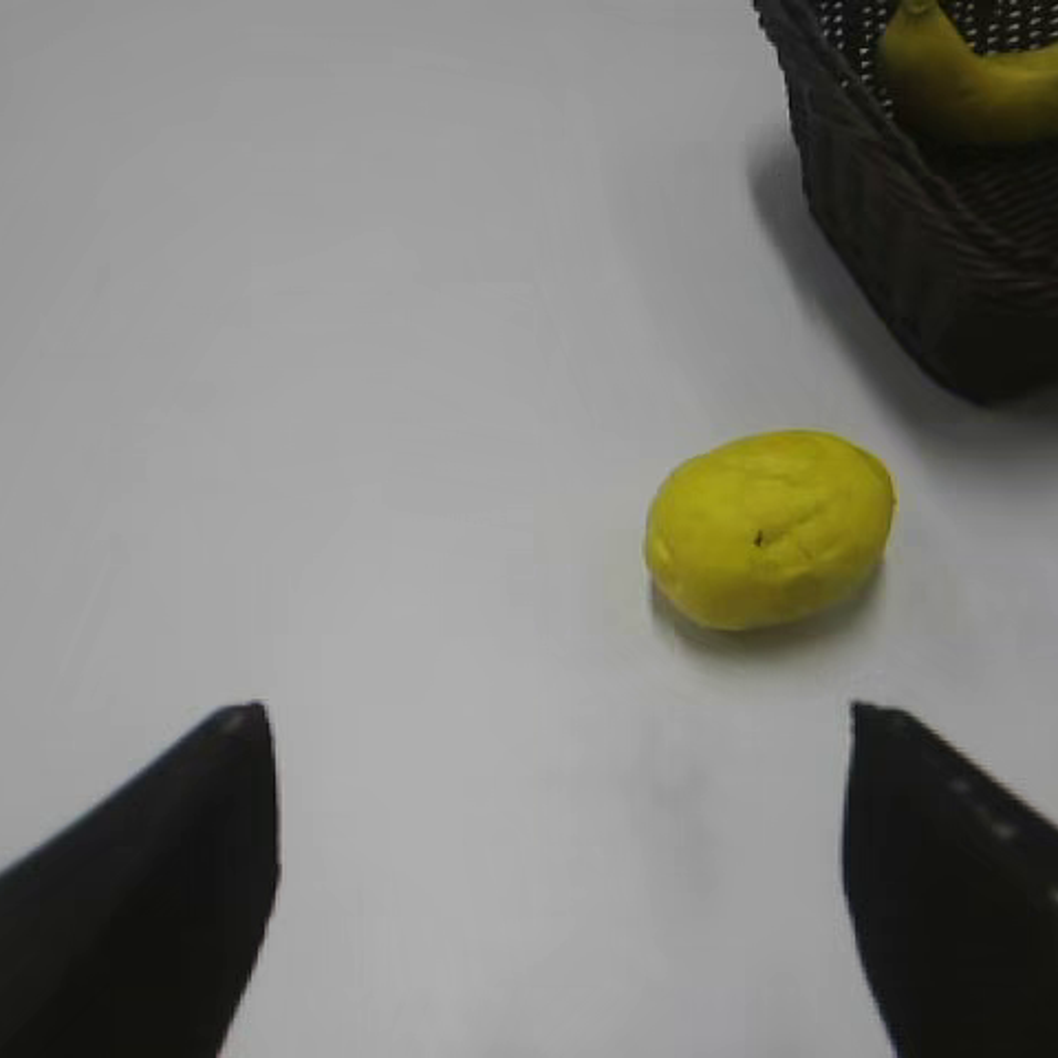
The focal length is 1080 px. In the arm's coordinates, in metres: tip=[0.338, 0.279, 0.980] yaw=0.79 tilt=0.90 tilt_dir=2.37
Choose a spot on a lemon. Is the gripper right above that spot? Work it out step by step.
Lemon: pixel (770, 527)
Where the gripper would land: (554, 1018)
Offset right in the image: about 0.066 m
Offset up in the image: about 0.131 m
Image right, in the arm's axes = (cos(yaw), sin(yaw)) = (cos(0.79), sin(0.79)) = (0.704, 0.710)
Image up, in the arm's axes = (-sin(yaw), cos(yaw)) = (-0.710, 0.704)
Move = offset right * image right + offset up * image up = 0.066 * (0.704, 0.710) + 0.131 * (-0.710, 0.704) = (-0.047, 0.139) m
Goal = tip + move = (0.338, 0.279) + (-0.047, 0.139) = (0.291, 0.418) m
Distance to move = sqrt((-0.047)^2 + 0.139^2) = 0.147 m
Lined up (within 0.02 m)? 0.147 >= 0.02, so no
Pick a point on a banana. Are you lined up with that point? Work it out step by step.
Banana: pixel (1041, 76)
Where the gripper would land: (554, 1018)
Offset right in the image: about 0.198 m
Offset up in the image: about 0.343 m
Image right, in the arm's axes = (cos(yaw), sin(yaw)) = (cos(0.79), sin(0.79)) = (0.704, 0.710)
Image up, in the arm's axes = (-sin(yaw), cos(yaw)) = (-0.710, 0.704)
Move = offset right * image right + offset up * image up = 0.198 * (0.704, 0.710) + 0.343 * (-0.710, 0.704) = (-0.104, 0.382) m
Goal = tip + move = (0.338, 0.279) + (-0.104, 0.382) = (0.234, 0.661) m
Distance to move = sqrt((-0.104)^2 + 0.382^2) = 0.396 m
Lined up (within 0.02 m)? 0.396 >= 0.02, so no
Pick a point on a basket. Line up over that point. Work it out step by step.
Basket: pixel (997, 265)
Where the gripper would land: (554, 1018)
Offset right in the image: about 0.134 m
Offset up in the image: about 0.197 m
Image right, in the arm's axes = (cos(yaw), sin(yaw)) = (cos(0.79), sin(0.79)) = (0.704, 0.710)
Image up, in the arm's axes = (-sin(yaw), cos(yaw)) = (-0.710, 0.704)
Move = offset right * image right + offset up * image up = 0.134 * (0.704, 0.710) + 0.197 * (-0.710, 0.704) = (-0.046, 0.234) m
Goal = tip + move = (0.338, 0.279) + (-0.046, 0.234) = (0.292, 0.513) m
Distance to move = sqrt((-0.046)^2 + 0.234^2) = 0.238 m
Already lined up (within 0.02 m)? 0.238 >= 0.02, so no
